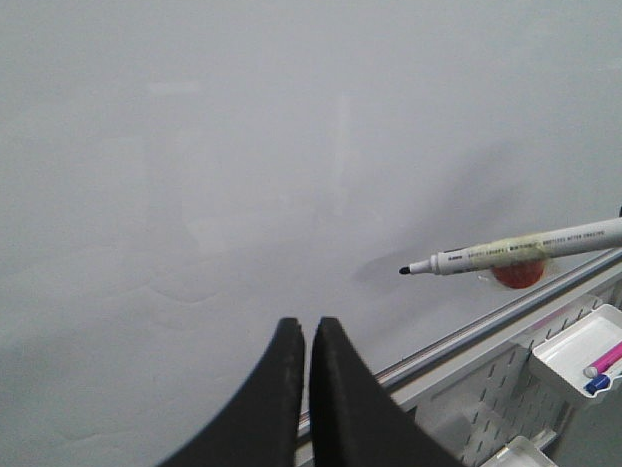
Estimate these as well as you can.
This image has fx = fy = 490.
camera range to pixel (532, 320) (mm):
579
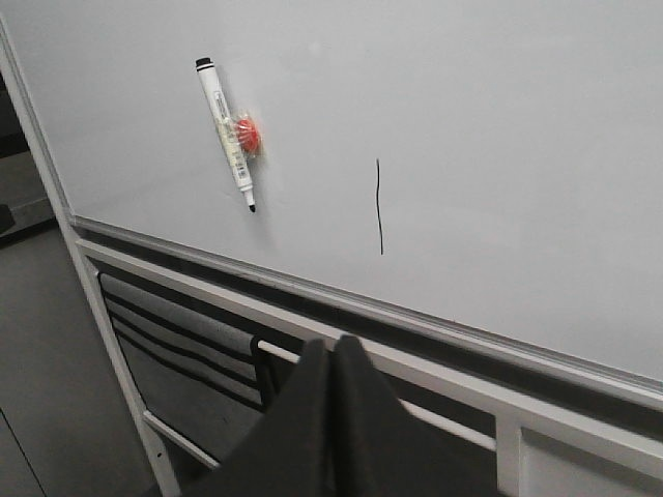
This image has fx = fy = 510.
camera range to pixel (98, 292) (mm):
867
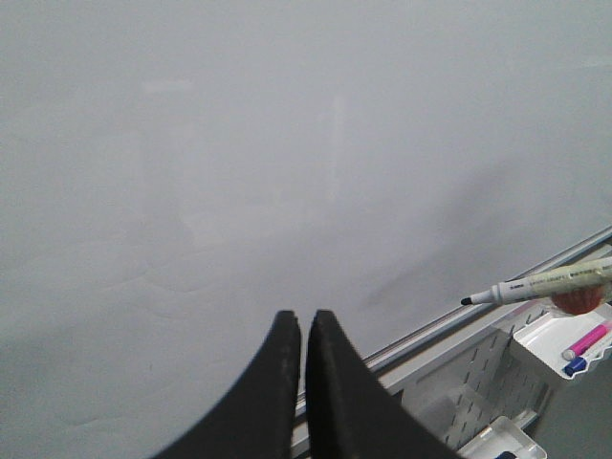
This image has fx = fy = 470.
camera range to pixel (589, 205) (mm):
578
